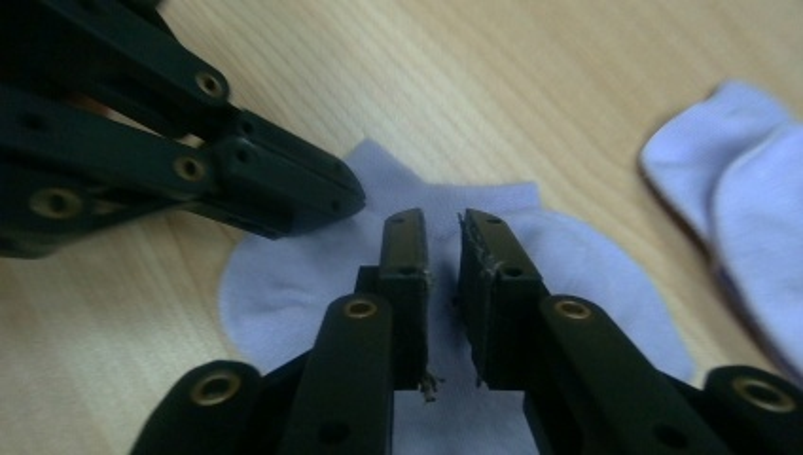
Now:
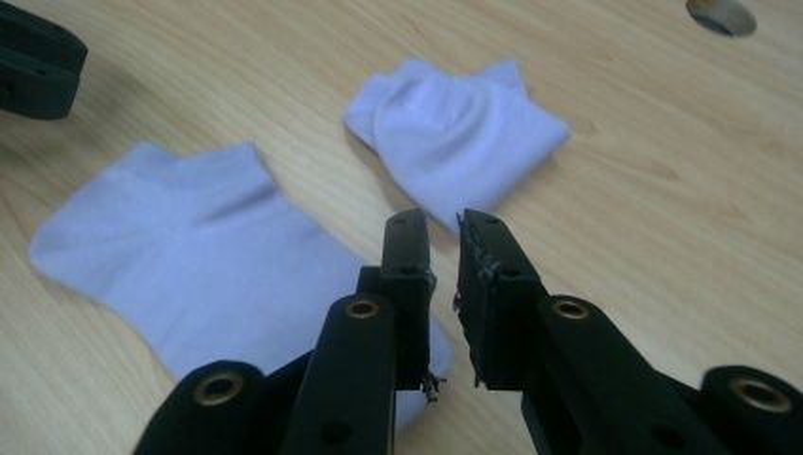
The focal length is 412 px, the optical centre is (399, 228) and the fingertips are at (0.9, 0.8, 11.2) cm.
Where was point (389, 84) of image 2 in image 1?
[721, 123]
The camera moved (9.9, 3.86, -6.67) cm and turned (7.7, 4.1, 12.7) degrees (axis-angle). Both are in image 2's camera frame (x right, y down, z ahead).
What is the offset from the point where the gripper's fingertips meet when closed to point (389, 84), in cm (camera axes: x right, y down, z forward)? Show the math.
Same point in image 1: (721, 123)
Lens distortion: small
Without the rotation = (721, 123) rotated by (-7.7, -4.1, -12.7) degrees = (644, 124)
Disparity in x = 644 - 389 = 255 px
Pixels from centre = 644 - 399 = 245 px
Depth = (focal length * move right - pixels from centre * move ahead) / disparity = (412 * 9.9 - 245 * (-6.67)) / 255 = (4078.8 - (-1634.15)) / 255 = 5712.95 / 255 = 22.4 cm
Right of the camera = (x - centre x) * depth / focal length = (389 - 399) * 22.4 / 412 = -0.5 cm
Down from the camera = (y - centre y) * depth / focal length = (84 - 228) * 22.4 / 412 = -7.8 cm
Offset = (right, down, depth) - fingertips = (-0.5, -7.8, 22.4) - (0.9, 0.8, 11.2) = (-1.4, -8.6, 11.2) cm
Between the fingers? no
